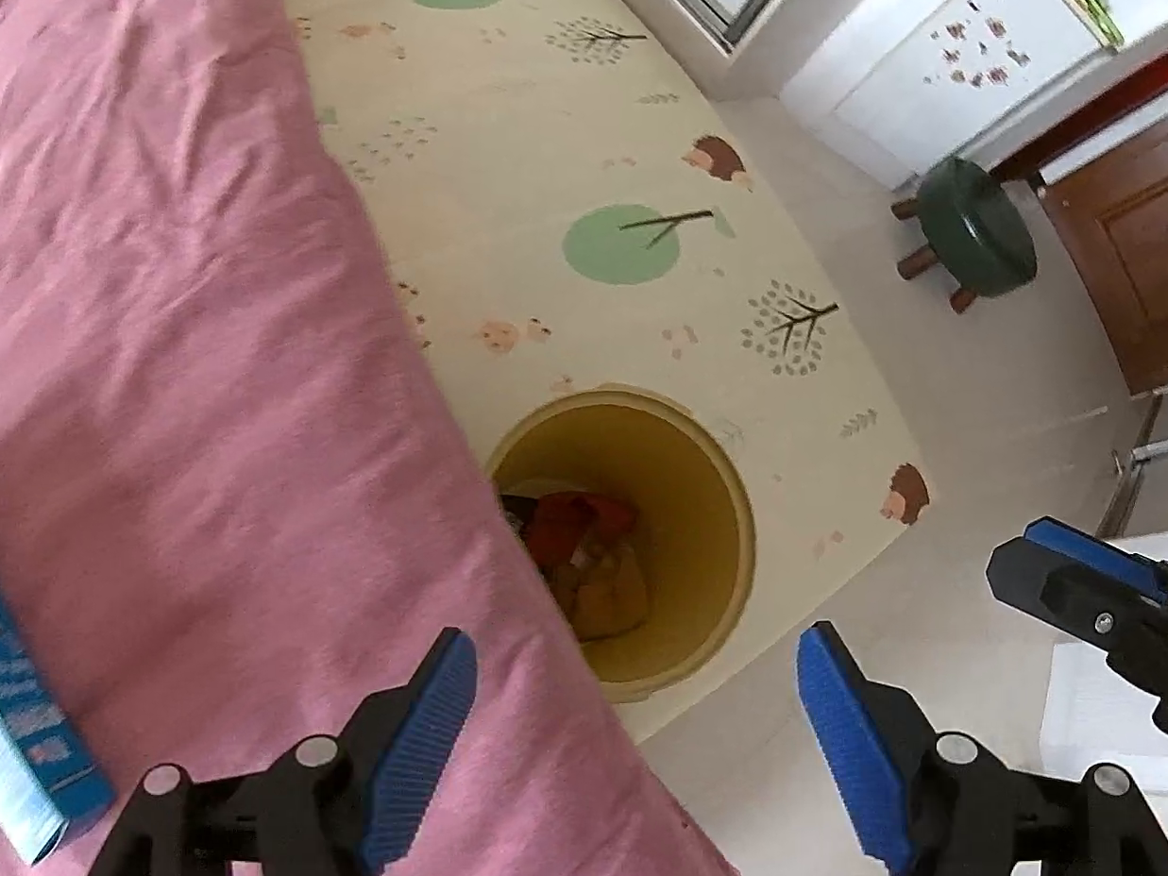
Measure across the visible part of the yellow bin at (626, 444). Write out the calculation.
Physical span ≈ 27.7 cm
Opposite edges: (572, 395), (709, 657)
Apparent span = √((709 − 572)² + (657 − 395)²) = 296 px
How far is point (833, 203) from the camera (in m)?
1.13
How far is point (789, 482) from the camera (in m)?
0.93
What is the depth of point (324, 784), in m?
0.07
